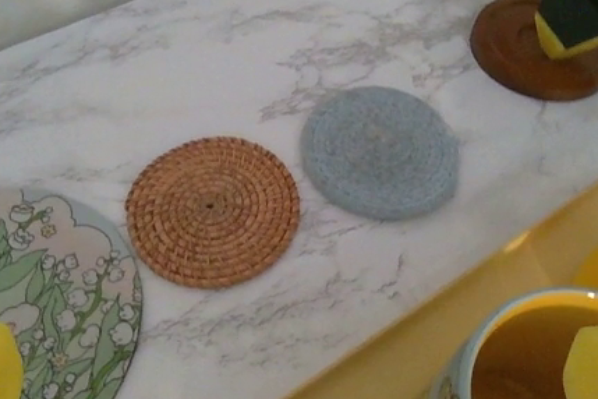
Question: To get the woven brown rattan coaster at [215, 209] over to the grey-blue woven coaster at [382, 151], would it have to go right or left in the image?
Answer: Right.

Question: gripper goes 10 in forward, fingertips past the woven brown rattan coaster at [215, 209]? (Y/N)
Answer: Y.

